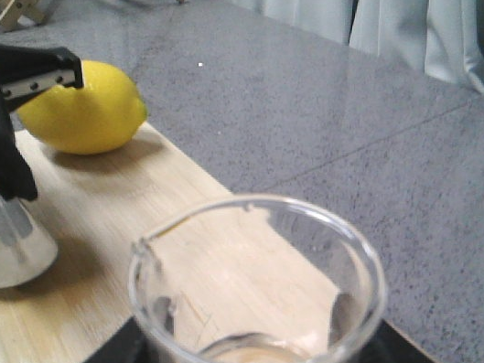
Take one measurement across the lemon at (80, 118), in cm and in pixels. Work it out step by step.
Actual size ≈ 7.0 cm
Edges: (47, 144), (131, 81)
Size in pixels = √((131 − 47)² + (144 − 81)²) = 105 px
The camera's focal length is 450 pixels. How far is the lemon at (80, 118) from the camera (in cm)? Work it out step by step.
Distance from the camera = focal length × actual size / size in pixels = 450 × 7.0 / 105 = 30.0 cm
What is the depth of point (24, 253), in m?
0.216
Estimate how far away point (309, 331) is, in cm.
11.5
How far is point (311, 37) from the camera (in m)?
0.620
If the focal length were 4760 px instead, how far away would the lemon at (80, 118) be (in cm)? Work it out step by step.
Distance from the camera = focal length × actual size / size in pixels = 4760 × 7.0 / 105 = 317.3 cm
